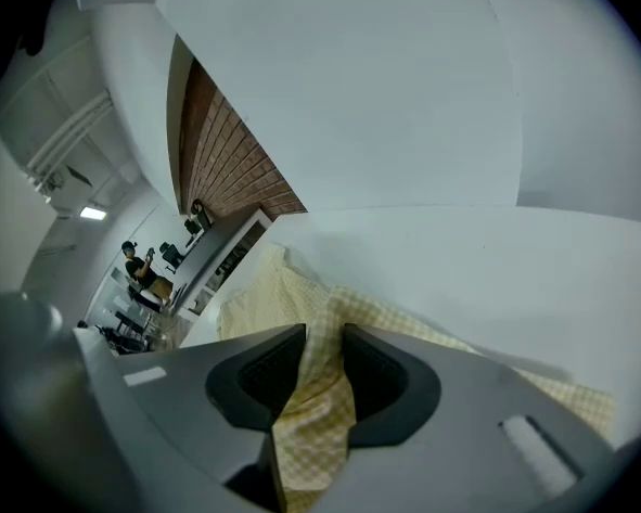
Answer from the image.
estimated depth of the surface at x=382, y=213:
0.262 metres
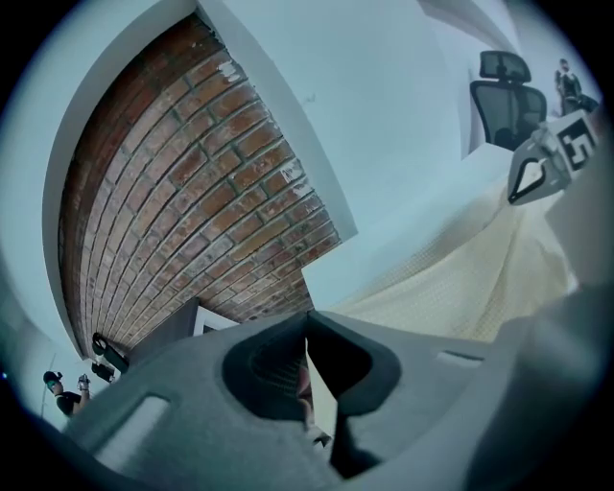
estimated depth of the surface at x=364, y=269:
0.243 metres
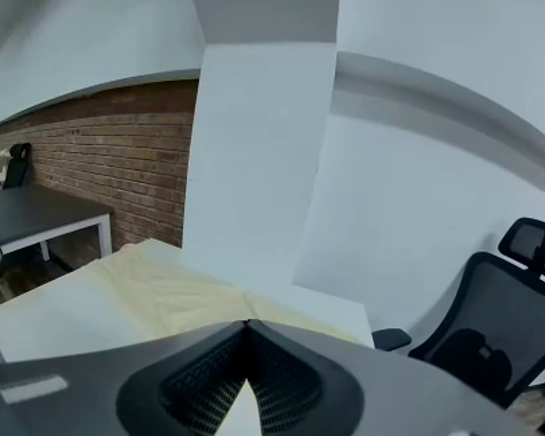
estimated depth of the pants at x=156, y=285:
0.467 metres
